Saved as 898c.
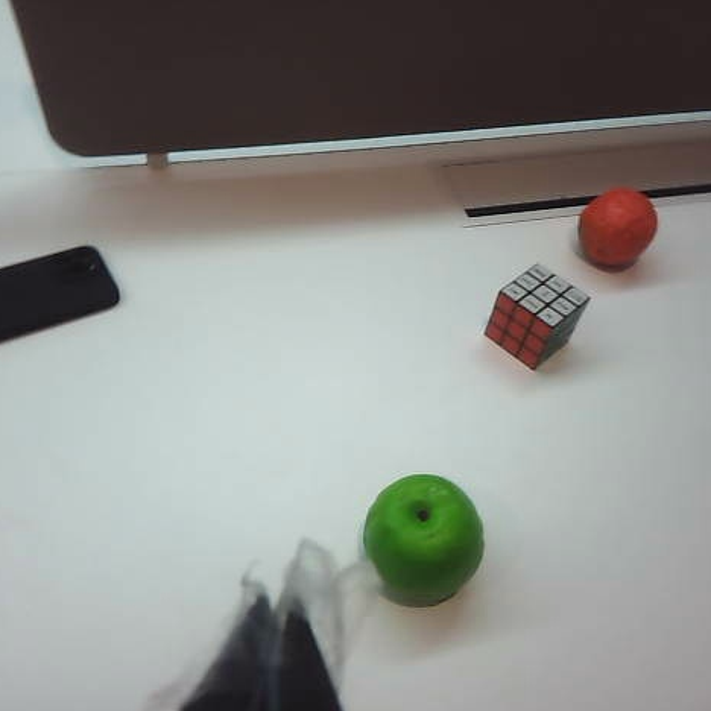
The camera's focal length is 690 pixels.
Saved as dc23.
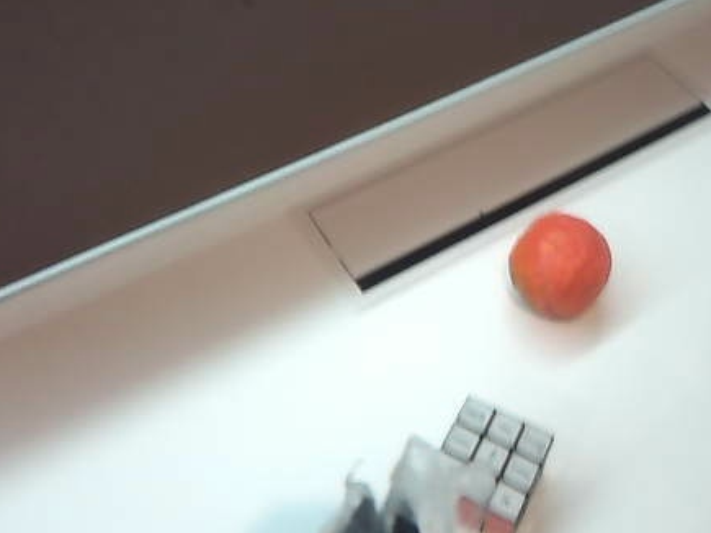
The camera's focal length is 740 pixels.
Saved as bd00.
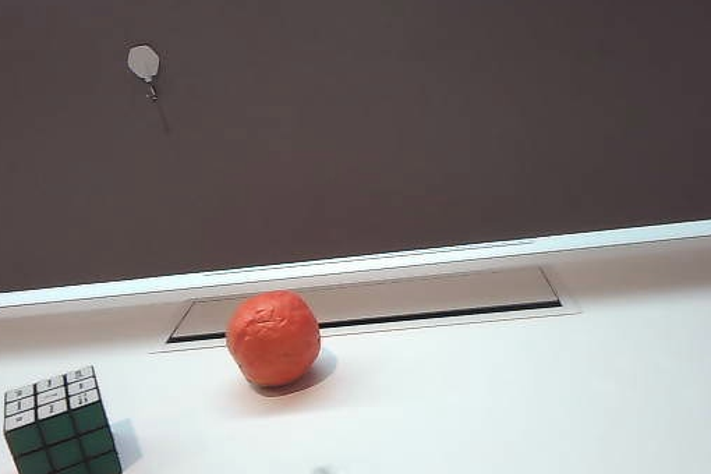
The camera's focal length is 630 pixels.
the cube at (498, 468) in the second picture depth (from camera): 422mm.
